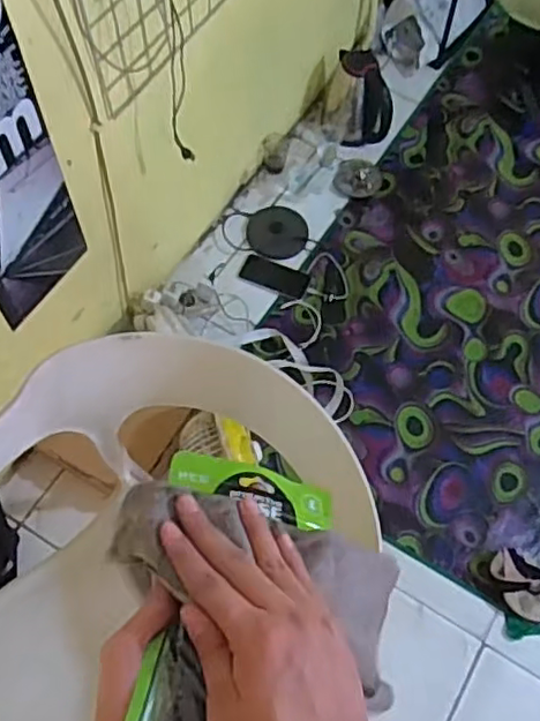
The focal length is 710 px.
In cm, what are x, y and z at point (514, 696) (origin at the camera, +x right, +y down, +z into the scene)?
(44.8, 61.7, 126.9)

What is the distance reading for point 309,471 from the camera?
2.531 feet

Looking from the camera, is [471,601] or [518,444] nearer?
[471,601]

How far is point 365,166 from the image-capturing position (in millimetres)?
1791

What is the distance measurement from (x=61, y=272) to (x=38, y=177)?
8.42 inches

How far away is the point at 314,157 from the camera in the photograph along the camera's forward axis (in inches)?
70.31

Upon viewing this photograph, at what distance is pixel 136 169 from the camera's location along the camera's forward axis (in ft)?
4.271

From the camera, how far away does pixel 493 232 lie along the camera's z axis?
174.5 centimetres

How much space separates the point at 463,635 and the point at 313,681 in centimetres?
108.8

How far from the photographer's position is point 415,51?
1938 millimetres

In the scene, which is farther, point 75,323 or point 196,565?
point 75,323

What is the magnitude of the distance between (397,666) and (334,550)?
0.962 metres

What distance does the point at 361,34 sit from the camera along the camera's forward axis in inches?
73.98

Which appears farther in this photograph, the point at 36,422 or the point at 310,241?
the point at 310,241

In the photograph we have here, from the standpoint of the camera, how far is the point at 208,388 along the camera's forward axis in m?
0.813

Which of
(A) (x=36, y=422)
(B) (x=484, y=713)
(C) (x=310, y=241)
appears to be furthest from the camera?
(C) (x=310, y=241)

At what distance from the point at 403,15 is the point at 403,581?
1.457 metres

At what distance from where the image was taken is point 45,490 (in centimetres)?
141.4

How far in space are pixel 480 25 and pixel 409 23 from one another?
24.7cm

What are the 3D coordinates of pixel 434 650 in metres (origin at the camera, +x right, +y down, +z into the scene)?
(0.307, 0.540, 1.294)

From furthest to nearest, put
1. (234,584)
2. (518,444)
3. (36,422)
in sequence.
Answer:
(518,444), (36,422), (234,584)

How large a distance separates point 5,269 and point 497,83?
144.4 centimetres

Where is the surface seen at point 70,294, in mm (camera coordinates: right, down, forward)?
(-368, -121, 1317)
